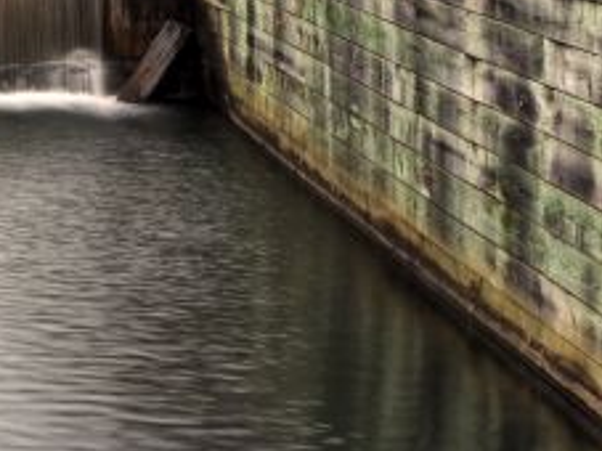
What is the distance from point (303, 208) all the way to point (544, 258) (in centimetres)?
865

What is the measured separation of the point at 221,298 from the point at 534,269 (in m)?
4.41

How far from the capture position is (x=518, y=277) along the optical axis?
19.3 metres

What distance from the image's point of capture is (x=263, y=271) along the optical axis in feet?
77.2

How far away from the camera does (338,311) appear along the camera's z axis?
21897 millimetres

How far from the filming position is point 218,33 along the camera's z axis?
33668 millimetres

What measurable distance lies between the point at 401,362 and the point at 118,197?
806 cm

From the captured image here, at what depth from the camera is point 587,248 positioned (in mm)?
17375

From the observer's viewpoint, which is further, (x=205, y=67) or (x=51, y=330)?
(x=205, y=67)

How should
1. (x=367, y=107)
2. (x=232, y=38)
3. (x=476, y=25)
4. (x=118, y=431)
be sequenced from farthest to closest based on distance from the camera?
(x=232, y=38)
(x=367, y=107)
(x=476, y=25)
(x=118, y=431)

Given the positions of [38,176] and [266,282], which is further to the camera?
[38,176]

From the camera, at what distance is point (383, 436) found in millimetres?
17758

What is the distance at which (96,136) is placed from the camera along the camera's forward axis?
31.8 metres

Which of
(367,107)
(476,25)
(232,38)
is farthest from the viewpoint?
(232,38)

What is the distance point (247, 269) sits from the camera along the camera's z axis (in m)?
23.7

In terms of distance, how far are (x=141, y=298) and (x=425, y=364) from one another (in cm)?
340

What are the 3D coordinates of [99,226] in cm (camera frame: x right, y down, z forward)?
(-228, 2, 2553)

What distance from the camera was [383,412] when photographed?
18448 millimetres

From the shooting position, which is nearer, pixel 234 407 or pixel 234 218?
pixel 234 407

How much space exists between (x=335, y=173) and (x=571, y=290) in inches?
341

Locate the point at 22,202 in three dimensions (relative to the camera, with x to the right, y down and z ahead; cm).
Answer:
(-330, -27, 2675)

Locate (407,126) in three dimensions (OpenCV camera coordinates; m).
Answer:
(1.06, -1.00, 22.81)

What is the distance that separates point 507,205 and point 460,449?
293cm
